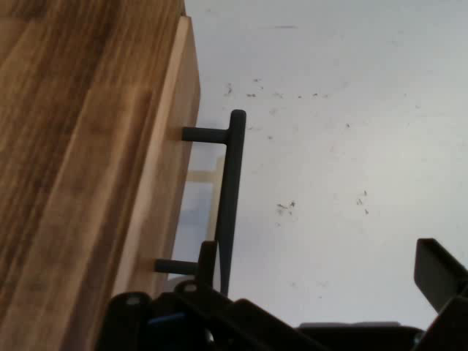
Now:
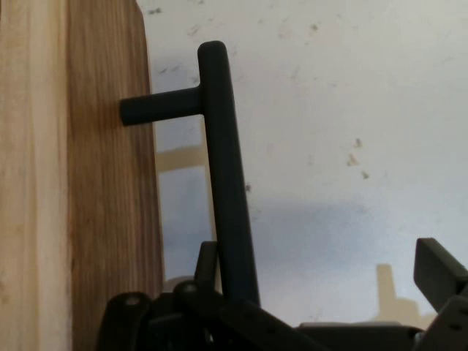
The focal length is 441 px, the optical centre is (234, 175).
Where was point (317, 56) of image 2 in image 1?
[348, 141]
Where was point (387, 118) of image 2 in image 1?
[384, 183]
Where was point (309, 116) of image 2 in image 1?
[338, 172]
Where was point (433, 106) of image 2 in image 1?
[413, 183]
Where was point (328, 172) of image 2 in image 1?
[344, 206]
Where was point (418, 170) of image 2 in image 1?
[399, 216]
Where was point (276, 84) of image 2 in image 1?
[320, 150]
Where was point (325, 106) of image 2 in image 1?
[348, 169]
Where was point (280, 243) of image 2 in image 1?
[308, 239]
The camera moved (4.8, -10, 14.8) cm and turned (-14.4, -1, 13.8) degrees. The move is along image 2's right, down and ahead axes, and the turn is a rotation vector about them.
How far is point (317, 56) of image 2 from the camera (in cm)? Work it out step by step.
In image 1: (348, 141)
Lens distortion: small
Corrected for the turn = (348, 141) rotated by (14.4, 1, -13.8) degrees = (337, -4)
Disparity in y = -4 - 56 = -60 px
Pixels from centre = -4 - 175 = -179 px
Depth = (focal length * move down - pixels from centre * move ahead) / disparity = (441 * (-10) - (-179) * 14.8) / (-60) = (-4410 - (-2649.2)) / (-60) = -1760.8 / (-60) = 29.3 cm
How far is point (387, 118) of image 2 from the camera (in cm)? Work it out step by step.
In image 1: (384, 183)
Lens distortion: small
Corrected for the turn = (384, 183) rotated by (14.4, 1, -13.8) degrees = (382, 32)
Disparity in y = 32 - 118 = -86 px
Pixels from centre = 32 - 175 = -143 px
Depth = (focal length * move down - pixels from centre * move ahead) / disparity = (441 * (-10) - (-143) * 14.8) / (-86) = (-4410 - (-2116.4)) / (-86) = -2293.6 / (-86) = 26.7 cm
